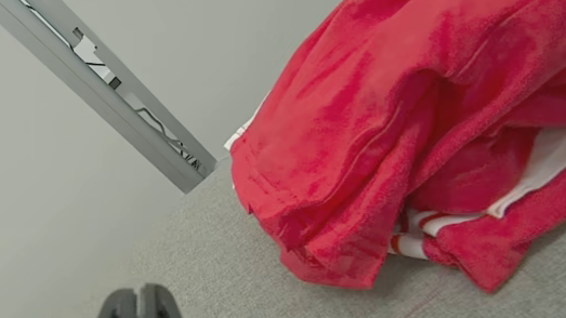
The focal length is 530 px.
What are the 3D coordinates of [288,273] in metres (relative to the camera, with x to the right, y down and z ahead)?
(0.003, 0.059, 0.283)

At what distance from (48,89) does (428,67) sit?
603 millimetres

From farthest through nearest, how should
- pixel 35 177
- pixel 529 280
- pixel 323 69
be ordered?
pixel 35 177, pixel 323 69, pixel 529 280

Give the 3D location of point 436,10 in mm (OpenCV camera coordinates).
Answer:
(50, -50, 216)

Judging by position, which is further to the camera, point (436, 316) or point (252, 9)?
point (252, 9)

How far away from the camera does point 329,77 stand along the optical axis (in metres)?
0.272

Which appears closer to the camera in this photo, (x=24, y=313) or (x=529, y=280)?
(x=529, y=280)

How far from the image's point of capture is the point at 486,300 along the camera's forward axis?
212mm

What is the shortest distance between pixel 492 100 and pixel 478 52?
0.019 m

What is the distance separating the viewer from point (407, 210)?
9.88 inches

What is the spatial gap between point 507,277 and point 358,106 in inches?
3.33

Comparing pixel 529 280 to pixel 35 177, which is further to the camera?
pixel 35 177

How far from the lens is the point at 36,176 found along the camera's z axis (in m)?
0.713

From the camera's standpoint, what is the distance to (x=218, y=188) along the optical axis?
0.416 metres

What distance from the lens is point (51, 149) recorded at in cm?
71.0

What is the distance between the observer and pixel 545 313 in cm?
19.7

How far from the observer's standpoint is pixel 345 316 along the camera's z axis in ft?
0.788

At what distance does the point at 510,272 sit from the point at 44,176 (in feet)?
2.142

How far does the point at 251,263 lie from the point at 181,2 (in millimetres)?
491

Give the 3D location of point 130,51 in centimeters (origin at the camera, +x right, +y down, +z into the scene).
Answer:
(-20.0, -14.4, 70.8)

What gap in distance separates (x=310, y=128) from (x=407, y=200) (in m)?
0.052

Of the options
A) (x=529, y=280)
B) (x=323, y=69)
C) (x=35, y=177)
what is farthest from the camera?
(x=35, y=177)

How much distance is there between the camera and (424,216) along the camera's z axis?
9.45 inches
